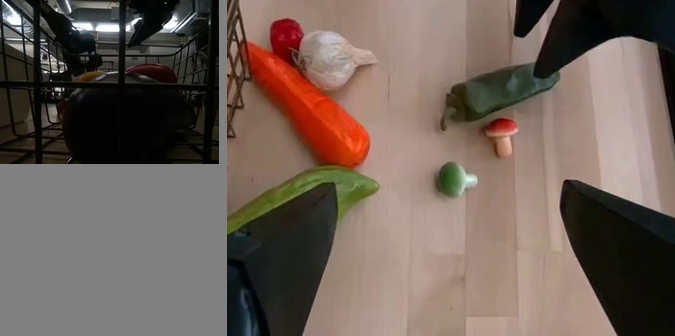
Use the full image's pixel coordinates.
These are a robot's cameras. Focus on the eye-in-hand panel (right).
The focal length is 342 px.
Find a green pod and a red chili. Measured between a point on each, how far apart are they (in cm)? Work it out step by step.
Green pod: pixel (348, 185), depth ≈ 24.7 cm
Red chili: pixel (285, 33), depth ≈ 28.0 cm
Offset across the image ≈ 13.4 cm
Depth offset = 28.0 - 24.7 = 3.3 cm
Distance = sqrt(offset across the image^2 + depth offset^2) = sqrt(13.4^2 + 3.3^2) = 13.8 cm
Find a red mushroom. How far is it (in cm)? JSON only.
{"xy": [502, 134], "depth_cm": 30.6}
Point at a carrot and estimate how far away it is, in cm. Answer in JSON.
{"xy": [310, 108], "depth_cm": 26.2}
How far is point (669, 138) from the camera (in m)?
0.38
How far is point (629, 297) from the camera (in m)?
0.08
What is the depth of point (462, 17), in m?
0.36
